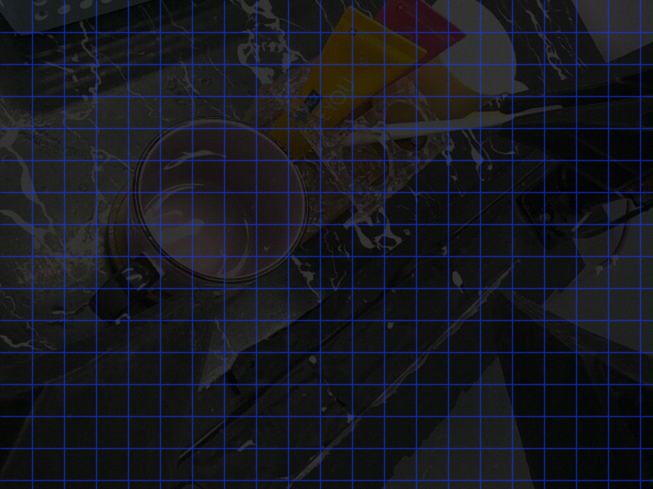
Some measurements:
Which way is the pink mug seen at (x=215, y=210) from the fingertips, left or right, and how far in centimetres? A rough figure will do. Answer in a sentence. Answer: The side-to-side move that centers the gripper on the pink mug seen at (x=215, y=210) is 9cm to the left.
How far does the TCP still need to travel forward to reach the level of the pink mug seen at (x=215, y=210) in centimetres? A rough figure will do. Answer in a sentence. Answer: The forward offset of the pink mug seen at (x=215, y=210) from the gripper's fingertips along the gripper's axis is 13cm.
